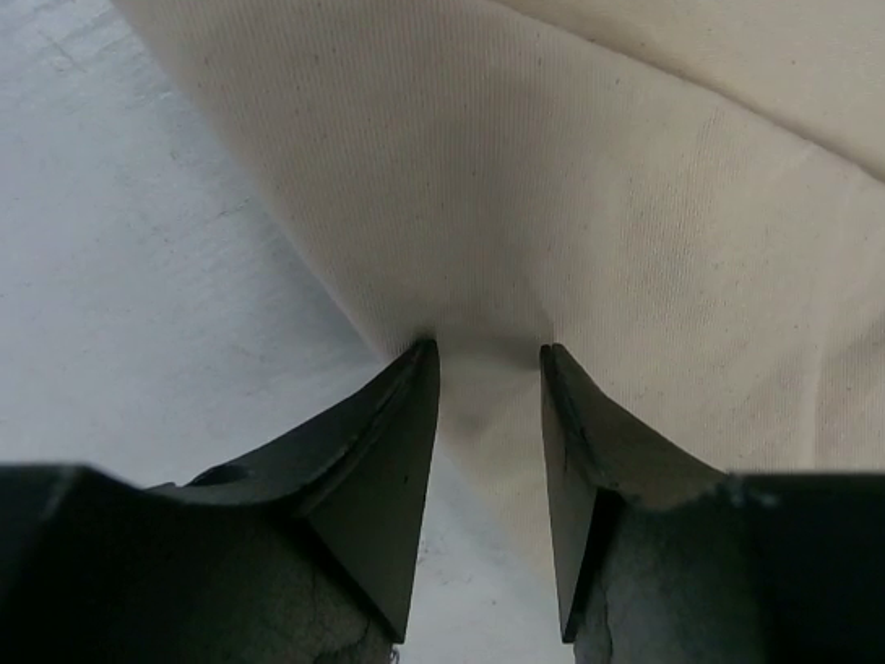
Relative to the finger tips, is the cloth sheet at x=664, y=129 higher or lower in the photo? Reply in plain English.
The cloth sheet at x=664, y=129 is higher in the photo.
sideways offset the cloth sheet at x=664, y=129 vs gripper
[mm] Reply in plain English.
Centering the tool tip on the cloth sheet at x=664, y=129 calls for a sideways translation of 36 millimeters to the right.
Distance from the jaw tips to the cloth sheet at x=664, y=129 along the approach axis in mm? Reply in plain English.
Projected onto the approach axis, the distance from the fingertips to the cloth sheet at x=664, y=129 comes to 26 millimeters.
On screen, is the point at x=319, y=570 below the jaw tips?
Yes.
